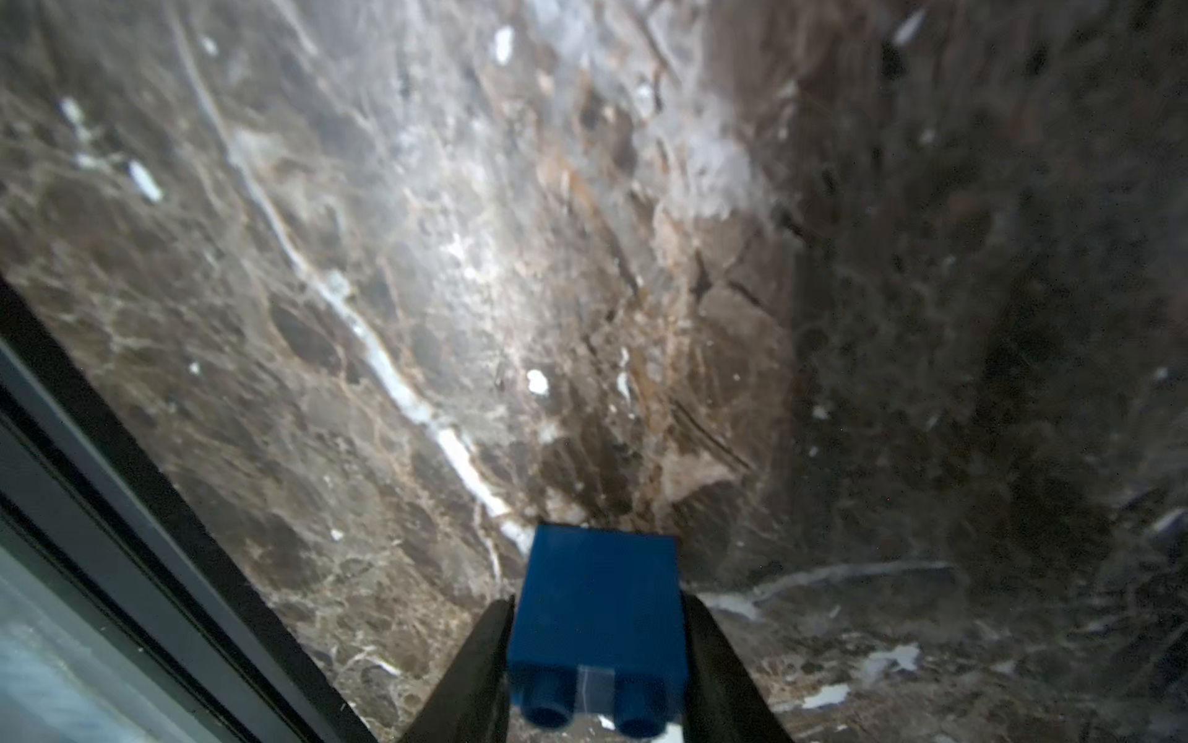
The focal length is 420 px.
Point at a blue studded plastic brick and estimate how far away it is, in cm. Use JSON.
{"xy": [596, 651], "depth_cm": 7.6}
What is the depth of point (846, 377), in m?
0.074
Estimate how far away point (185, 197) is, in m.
0.070
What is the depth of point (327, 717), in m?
0.155
